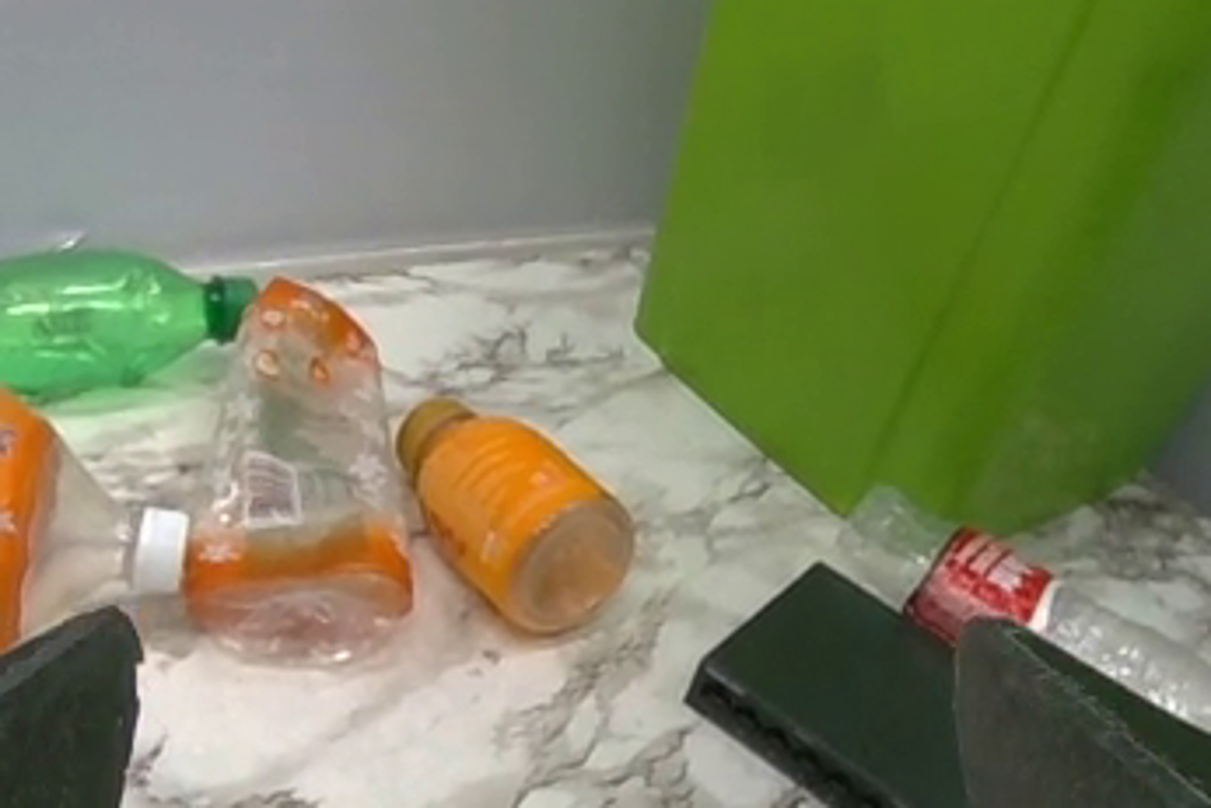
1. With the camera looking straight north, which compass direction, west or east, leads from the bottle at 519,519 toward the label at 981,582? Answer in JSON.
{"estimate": "east"}
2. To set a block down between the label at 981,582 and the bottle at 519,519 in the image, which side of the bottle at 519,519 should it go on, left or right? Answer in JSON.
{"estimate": "right"}
